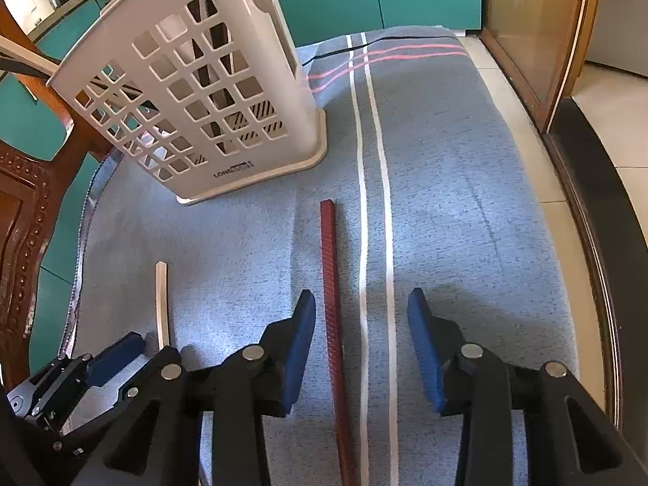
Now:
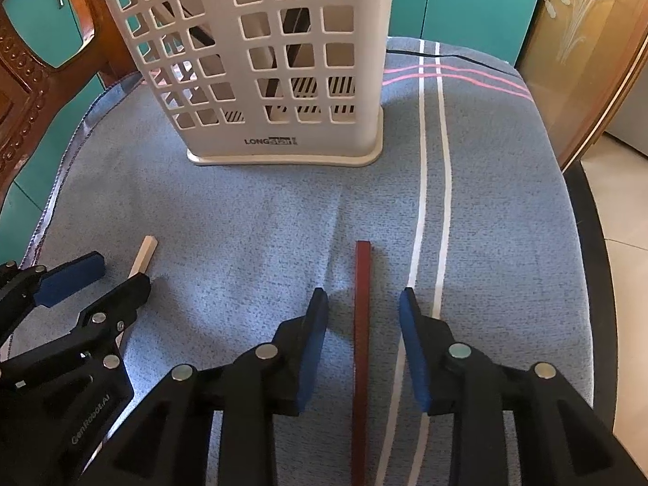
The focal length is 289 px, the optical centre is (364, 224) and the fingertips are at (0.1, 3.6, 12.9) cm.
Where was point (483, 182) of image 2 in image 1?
[414, 148]
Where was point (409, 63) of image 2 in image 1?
[341, 61]
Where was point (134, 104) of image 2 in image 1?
[126, 170]
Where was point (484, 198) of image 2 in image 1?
[417, 162]
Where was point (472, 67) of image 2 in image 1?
[399, 43]
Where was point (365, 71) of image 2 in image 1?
[275, 92]
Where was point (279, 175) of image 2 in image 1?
[248, 195]
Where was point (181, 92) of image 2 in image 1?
[152, 154]
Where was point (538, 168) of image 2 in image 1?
[468, 118]
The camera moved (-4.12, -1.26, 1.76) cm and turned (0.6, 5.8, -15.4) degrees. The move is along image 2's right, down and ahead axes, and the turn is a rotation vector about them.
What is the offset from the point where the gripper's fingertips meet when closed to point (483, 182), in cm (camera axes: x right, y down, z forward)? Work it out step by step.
Match in image 1: (414, 148)
Lens distortion: small
Corrected for the turn = (414, 148) rotated by (-0.6, -5.8, 15.4) degrees = (402, 164)
Disparity in x = 402 - 483 = -81 px
Pixels from centre = 402 - 364 = 38 px
Depth = (focal length * move right - pixels from centre * move ahead) / disparity = (289 * (-4.12) - 38 * 1.76) / (-81) = (-1190.68 - 66.88) / (-81) = -1257.56 / (-81) = 15.5 cm
Right of the camera ≈ 6.9 cm
Down from the camera ≈ -2.4 cm
From the fingertips = (right, down, depth) - fingertips = (6.9, -2.4, 15.5) - (0.1, 3.6, 12.9) = (6.8, -6.0, 2.6) cm
Between the fingers? no
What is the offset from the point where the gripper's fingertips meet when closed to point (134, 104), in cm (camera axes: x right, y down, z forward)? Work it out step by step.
Match in image 1: (126, 170)
Lens distortion: too large to triangulate
Depth ≈ 18.8 cm
Right of the camera ≈ -21.4 cm
Down from the camera ≈ -11.2 cm
From the fingertips = (right, down, depth) - fingertips = (-21.4, -11.2, 18.8) - (0.1, 3.6, 12.9) = (-21.5, -14.8, 5.9) cm
Between the fingers? no
